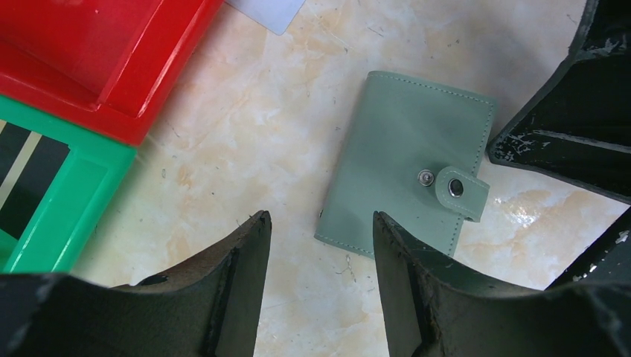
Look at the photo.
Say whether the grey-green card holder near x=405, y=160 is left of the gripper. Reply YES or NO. NO
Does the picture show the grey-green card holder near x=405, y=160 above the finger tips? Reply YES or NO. YES.
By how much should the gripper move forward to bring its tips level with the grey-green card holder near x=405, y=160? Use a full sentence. Moving straight along its axis, the tool tip reaches the level of the grey-green card holder near x=405, y=160 after 4.2 cm.
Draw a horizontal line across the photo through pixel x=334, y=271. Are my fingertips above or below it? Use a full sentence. The fingertips appear above pixel x=334, y=271 in the photo.
